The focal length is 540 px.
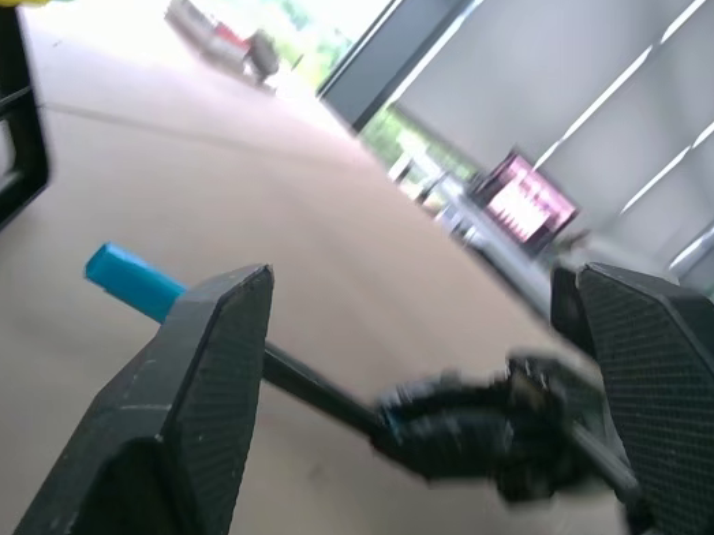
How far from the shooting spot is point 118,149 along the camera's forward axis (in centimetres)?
27.5

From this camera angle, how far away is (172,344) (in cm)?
7.1

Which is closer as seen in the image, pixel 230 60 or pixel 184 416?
pixel 184 416

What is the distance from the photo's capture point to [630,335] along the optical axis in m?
0.08

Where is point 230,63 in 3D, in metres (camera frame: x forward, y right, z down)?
(0.595, -0.140, -0.226)

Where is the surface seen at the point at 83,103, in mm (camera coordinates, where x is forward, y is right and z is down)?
(288, -145, -88)

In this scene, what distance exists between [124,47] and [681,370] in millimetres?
434

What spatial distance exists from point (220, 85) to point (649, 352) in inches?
20.09

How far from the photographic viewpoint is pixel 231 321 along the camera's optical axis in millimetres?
80

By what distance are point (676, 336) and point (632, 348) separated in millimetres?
11

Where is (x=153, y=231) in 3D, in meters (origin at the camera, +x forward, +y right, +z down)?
(0.239, -0.089, -0.016)

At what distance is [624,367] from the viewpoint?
0.278ft

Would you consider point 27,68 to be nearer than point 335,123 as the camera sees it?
Yes

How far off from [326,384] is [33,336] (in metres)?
0.09

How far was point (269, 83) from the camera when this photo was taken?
0.68m

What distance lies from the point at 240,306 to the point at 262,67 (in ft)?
1.95

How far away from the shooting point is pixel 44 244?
7.39 inches

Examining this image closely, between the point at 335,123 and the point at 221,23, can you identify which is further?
the point at 335,123

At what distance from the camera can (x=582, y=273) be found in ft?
0.34

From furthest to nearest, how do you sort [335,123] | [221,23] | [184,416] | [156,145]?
[335,123]
[221,23]
[156,145]
[184,416]

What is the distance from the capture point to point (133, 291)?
0.14 metres

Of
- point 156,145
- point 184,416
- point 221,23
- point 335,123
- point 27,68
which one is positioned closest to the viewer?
point 184,416
